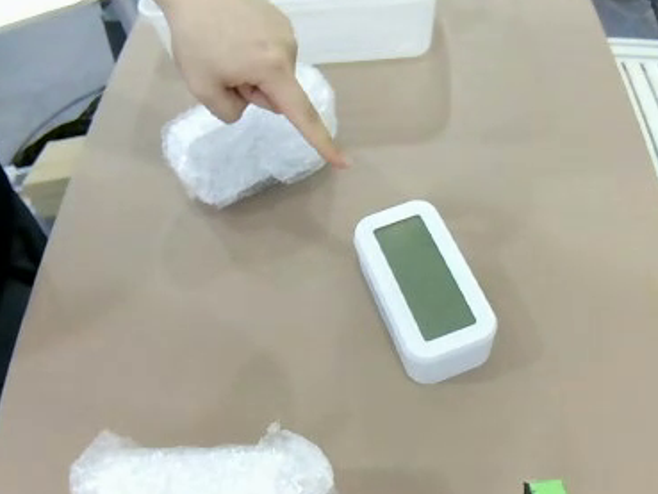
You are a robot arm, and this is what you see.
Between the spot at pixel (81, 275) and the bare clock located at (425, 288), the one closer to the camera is the bare clock located at (425, 288).
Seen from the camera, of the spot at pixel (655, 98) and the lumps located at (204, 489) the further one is the spot at pixel (655, 98).
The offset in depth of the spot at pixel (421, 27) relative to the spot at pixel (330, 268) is 11 centimeters.
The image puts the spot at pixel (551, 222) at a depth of 55 centimeters.
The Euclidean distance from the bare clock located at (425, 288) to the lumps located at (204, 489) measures 21 centimeters.
